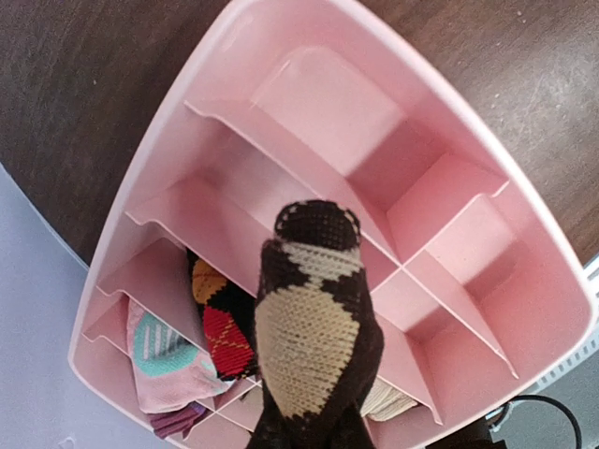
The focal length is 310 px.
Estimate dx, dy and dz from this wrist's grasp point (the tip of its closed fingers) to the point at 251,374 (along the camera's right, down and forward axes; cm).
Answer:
(-3.4, 2.8, 7.4)

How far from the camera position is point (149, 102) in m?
0.182

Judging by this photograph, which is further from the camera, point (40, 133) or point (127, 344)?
point (40, 133)

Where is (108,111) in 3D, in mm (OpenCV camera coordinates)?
(-146, -89, 187)

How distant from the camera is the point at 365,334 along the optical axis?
0.074 metres

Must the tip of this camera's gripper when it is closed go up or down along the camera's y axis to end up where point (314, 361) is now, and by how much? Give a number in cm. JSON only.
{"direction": "up", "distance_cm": 2.4}

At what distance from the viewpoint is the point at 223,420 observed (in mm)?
237

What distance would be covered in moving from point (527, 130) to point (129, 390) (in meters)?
0.361

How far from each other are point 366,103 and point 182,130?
0.103m

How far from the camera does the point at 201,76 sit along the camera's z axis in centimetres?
10.0

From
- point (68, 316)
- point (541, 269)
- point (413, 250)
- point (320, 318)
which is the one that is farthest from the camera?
point (68, 316)

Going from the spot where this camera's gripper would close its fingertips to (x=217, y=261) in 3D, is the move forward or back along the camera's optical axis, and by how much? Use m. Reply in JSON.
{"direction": "forward", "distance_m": 0.056}

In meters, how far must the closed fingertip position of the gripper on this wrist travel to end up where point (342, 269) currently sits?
0.047

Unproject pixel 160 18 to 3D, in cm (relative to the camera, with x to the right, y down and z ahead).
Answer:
(-9.6, -14.1, 15.7)

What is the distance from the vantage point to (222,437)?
0.234 meters

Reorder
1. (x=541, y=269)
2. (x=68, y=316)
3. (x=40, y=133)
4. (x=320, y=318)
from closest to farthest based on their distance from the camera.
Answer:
(x=320, y=318) → (x=541, y=269) → (x=40, y=133) → (x=68, y=316)

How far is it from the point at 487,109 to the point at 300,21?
0.122m

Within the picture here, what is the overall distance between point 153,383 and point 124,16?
242mm

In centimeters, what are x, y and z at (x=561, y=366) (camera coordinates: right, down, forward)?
(26.6, 13.9, 23.8)

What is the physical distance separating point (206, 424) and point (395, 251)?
8.59 inches

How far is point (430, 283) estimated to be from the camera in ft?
0.490

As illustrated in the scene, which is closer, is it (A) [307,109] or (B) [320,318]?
(B) [320,318]

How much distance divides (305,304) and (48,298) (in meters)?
0.321

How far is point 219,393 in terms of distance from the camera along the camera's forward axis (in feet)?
0.615

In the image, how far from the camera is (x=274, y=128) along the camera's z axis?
0.160 m

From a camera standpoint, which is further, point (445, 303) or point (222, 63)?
point (445, 303)

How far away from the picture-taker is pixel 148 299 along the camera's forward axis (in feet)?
0.560
